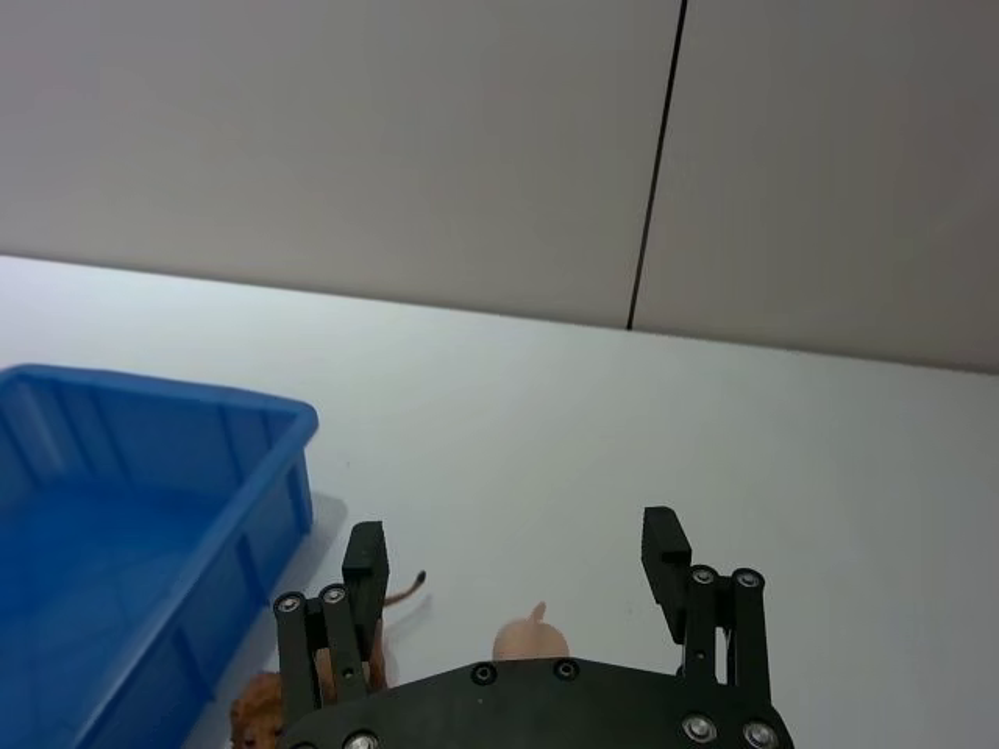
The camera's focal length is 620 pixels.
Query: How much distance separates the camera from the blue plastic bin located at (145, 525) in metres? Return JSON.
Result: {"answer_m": 0.33}
